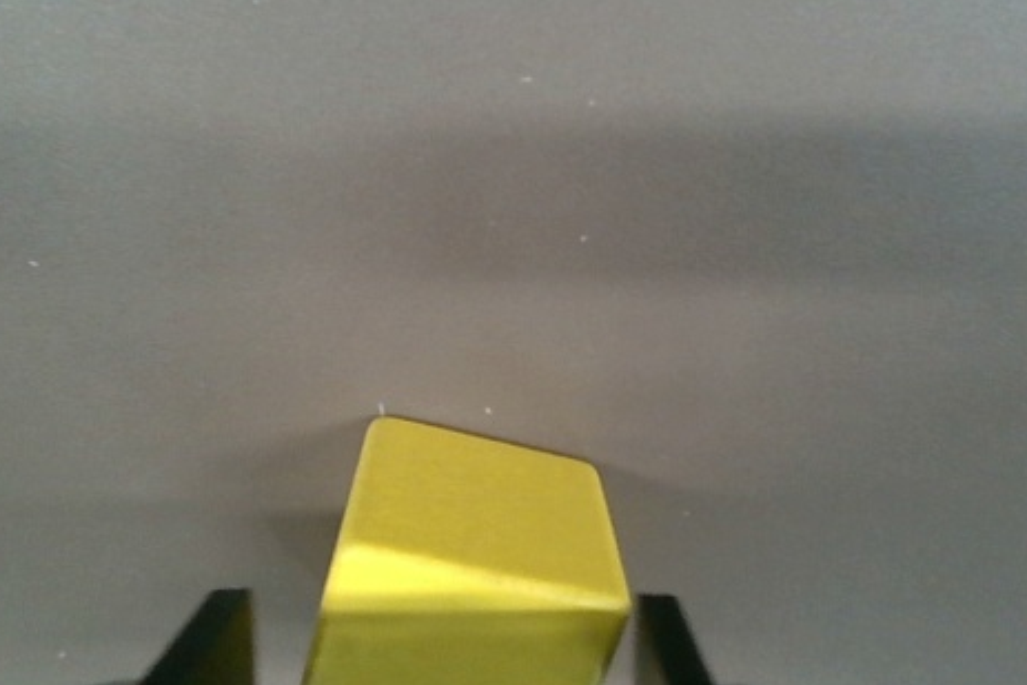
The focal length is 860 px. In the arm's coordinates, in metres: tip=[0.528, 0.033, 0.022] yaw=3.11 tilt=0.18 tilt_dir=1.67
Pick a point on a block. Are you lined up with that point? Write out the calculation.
Block: pixel (473, 610)
Going straight down, the gripper lands at: (450, 632)
Gap right in the picture ~ 0.004 m
Gap up in the picture ~ 0.017 m
Picture right, in the arm's axes = (cos(yaw), sin(yaw)) = (cos(3.11), sin(3.11)) = (-1.000, 0.032)
Picture up, in the arm's axes = (-sin(yaw), cos(yaw)) = (-0.032, -1.000)
Move = gap right * picture right + gap up * picture up = 0.004 * (-1.000, 0.032) + 0.017 * (-0.032, -1.000) = (-0.005, -0.017) m
New position = tip + move = (0.528, 0.033) + (-0.005, -0.017) = (0.523, 0.016) m
Length of the move = sqrt((-0.005)**2 + (-0.017)**2) = 0.018 m
Lined up (within 0.02 m)? 0.018 < 0.02, so yes
